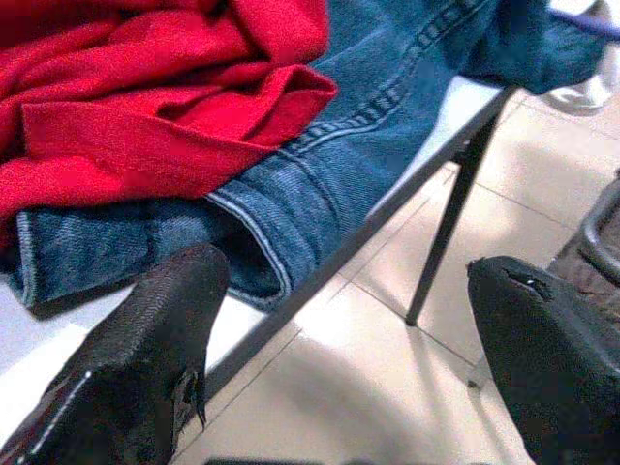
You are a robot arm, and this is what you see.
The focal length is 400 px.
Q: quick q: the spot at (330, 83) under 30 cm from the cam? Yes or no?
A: Yes
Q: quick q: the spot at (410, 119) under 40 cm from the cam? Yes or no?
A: Yes
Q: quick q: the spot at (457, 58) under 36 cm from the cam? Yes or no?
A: Yes
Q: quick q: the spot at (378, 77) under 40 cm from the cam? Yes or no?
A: Yes
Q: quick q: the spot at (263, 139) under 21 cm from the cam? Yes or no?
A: Yes
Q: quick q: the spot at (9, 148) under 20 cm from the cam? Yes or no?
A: Yes
